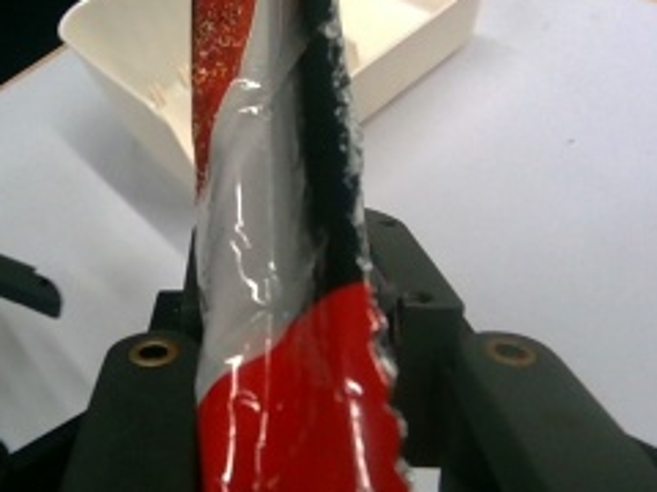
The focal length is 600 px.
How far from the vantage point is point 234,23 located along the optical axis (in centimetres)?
9.1

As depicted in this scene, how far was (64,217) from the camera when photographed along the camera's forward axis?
357mm

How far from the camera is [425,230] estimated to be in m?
0.32

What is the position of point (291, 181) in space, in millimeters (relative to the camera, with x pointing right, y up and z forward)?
(-5, 8, 75)

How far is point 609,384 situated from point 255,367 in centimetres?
24.6

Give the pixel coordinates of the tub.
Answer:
(349,20)

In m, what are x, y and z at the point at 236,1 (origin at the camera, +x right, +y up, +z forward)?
(-0.015, 0.039, 0.092)

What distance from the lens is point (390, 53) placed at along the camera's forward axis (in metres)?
0.33

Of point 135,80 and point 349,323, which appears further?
point 135,80

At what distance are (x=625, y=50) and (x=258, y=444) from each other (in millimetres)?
392

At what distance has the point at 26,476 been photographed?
61mm

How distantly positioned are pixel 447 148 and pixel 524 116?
0.161 feet

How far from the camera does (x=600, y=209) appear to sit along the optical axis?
320mm

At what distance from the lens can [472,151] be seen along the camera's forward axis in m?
0.35

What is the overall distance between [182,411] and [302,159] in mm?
34

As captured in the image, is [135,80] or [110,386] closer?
[110,386]

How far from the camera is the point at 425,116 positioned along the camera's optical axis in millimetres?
368

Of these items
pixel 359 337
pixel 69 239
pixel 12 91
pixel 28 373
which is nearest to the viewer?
pixel 359 337
